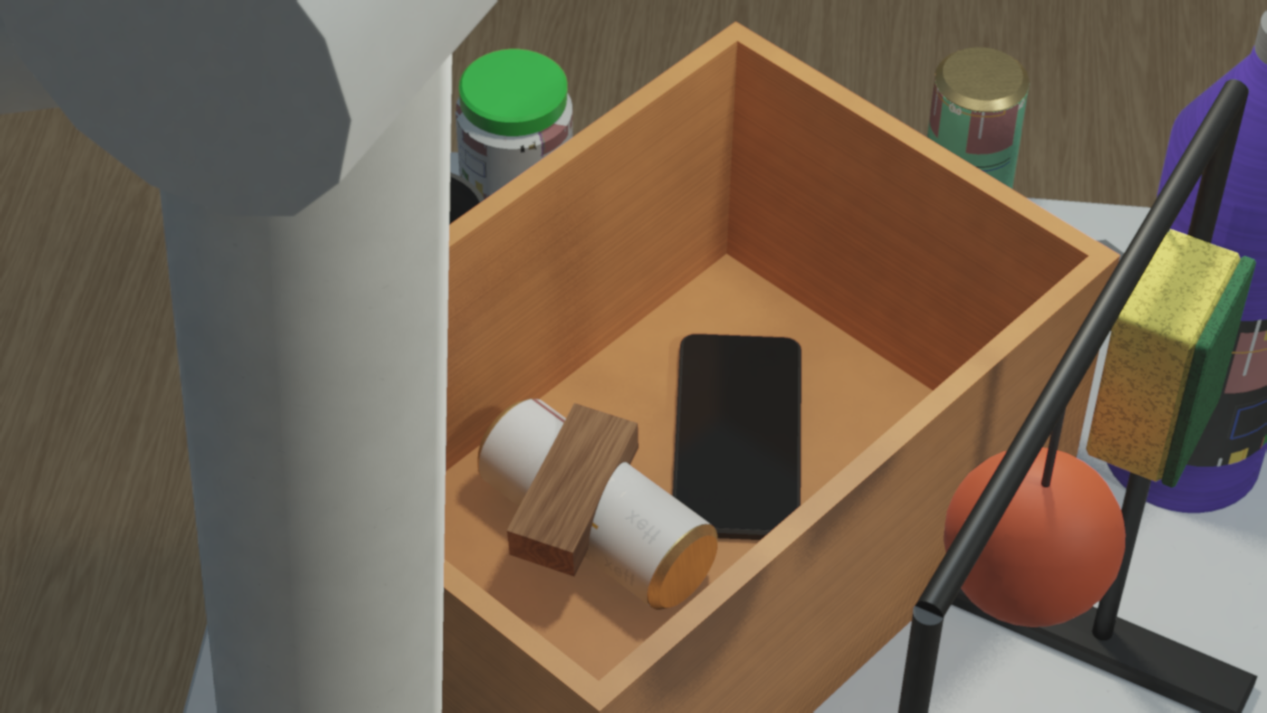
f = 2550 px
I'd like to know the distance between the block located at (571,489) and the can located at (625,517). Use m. About 0.03 m, straight-line.
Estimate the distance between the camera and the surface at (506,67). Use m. 1.47 m.
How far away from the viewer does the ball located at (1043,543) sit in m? It's roughly 0.98 m from the lens.
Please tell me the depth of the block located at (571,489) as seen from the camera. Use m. Close to 1.33 m.
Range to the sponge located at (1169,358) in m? Estimated at 0.99 m.
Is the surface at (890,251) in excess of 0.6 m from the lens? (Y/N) Y
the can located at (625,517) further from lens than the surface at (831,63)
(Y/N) N
